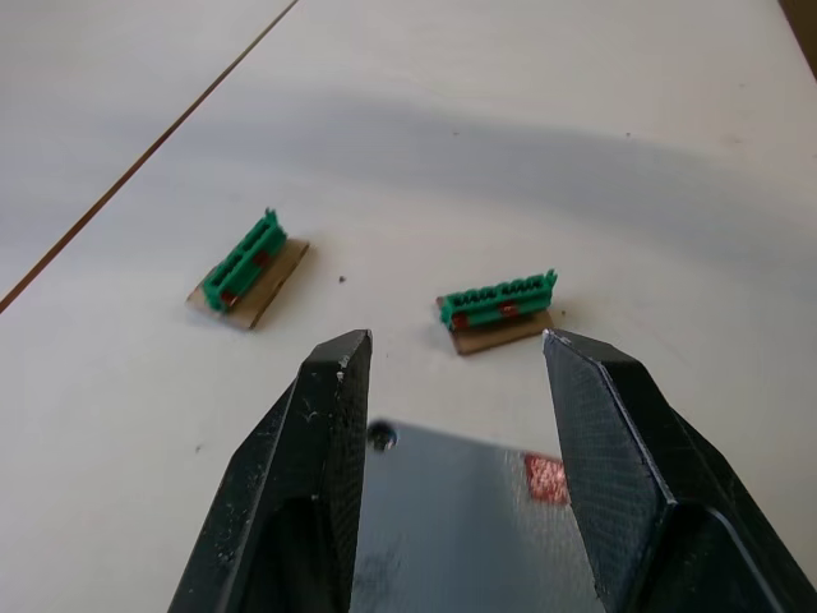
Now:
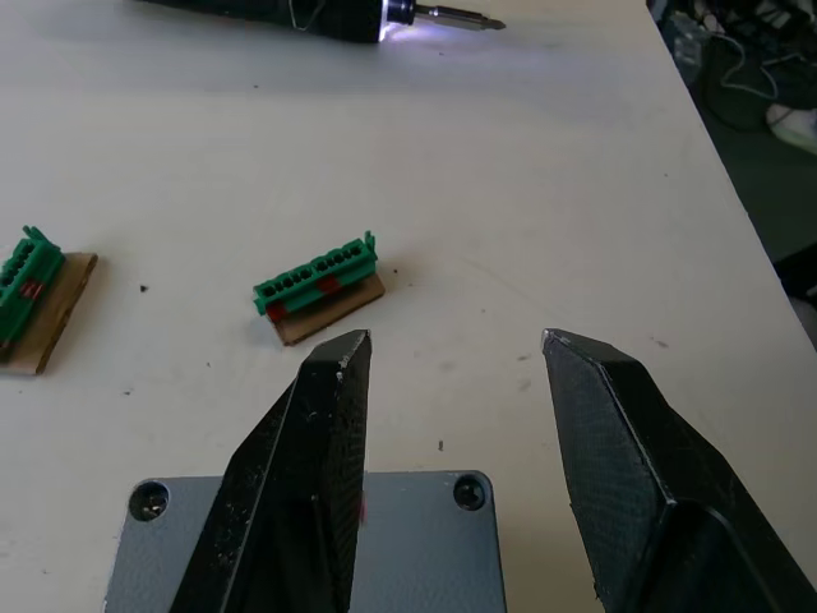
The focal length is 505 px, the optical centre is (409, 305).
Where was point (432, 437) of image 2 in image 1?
hidden
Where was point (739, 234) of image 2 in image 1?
out of view
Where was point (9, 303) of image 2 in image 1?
[246, 265]
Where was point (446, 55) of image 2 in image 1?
[629, 133]
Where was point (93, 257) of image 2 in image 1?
[307, 245]
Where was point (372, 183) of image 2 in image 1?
[550, 231]
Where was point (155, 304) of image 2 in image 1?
[350, 294]
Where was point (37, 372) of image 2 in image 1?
[251, 327]
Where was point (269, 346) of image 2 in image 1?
[443, 352]
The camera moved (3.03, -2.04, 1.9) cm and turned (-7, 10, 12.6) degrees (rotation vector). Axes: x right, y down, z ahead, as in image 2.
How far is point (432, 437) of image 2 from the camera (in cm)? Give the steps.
In image 1: hidden, so can't triangulate
Depth by eye ≈ 16.8 cm
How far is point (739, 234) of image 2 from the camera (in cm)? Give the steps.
In image 1: out of view, so can't triangulate
Depth by eye ≈ 23.2 cm
